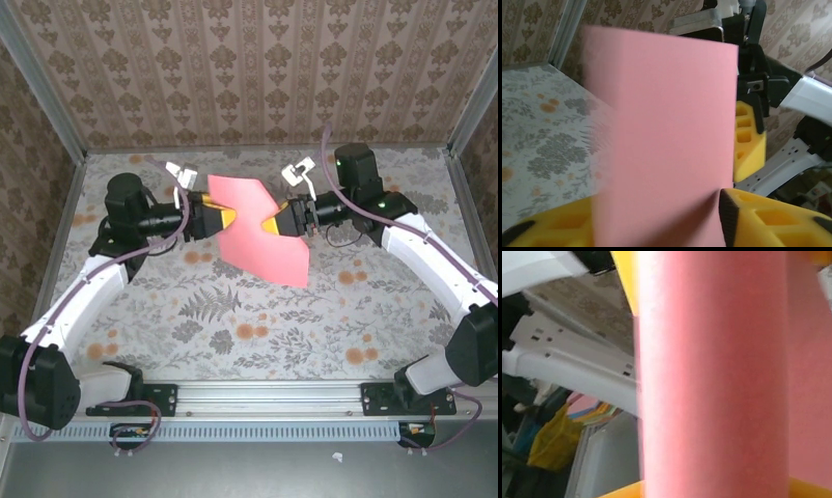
**Question:** what depth is the sheet at (x=709, y=345) at
In inches, please.
**Answer:** 2.0in

**Question:** Point (x=613, y=433) from the sheet at (x=709, y=345), distance? In inches, please.
**Answer:** 37.2in

**Question:** which is deeper point (x=613, y=433) or point (x=516, y=303)
**Answer:** point (x=613, y=433)

**Question:** What's the range from the camera to point (x=571, y=371)? In inches, please.
**Answer:** 17.7in

**Question:** distance from camera to point (x=761, y=252)? In inches, please.
**Answer:** 2.0in

